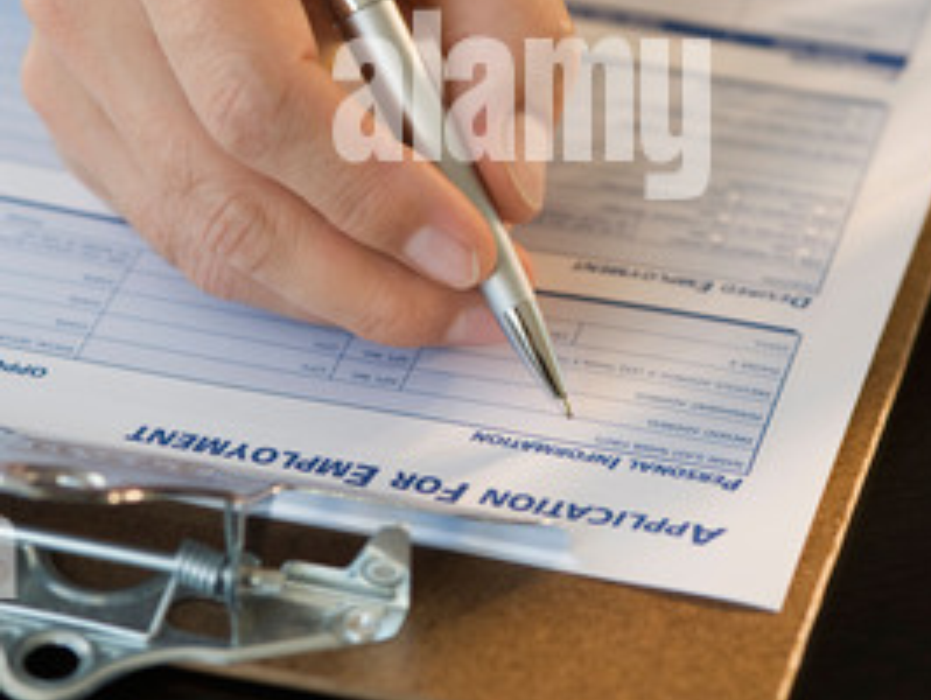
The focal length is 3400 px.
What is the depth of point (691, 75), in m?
0.67
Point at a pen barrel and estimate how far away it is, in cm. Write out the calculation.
Pixel: (428, 131)
Edges: (362, 8), (523, 302)
Span in pixels = sqrt((523 - 362)^2 + (302 - 8)^2) = 335 px
Physical span ≈ 5.5 cm
Distance from the camera = focal length * physical span / span in pixels = 3400 * 5.5 / 335 = 55.8 cm
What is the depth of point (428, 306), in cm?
57.3
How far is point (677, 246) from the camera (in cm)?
61.5
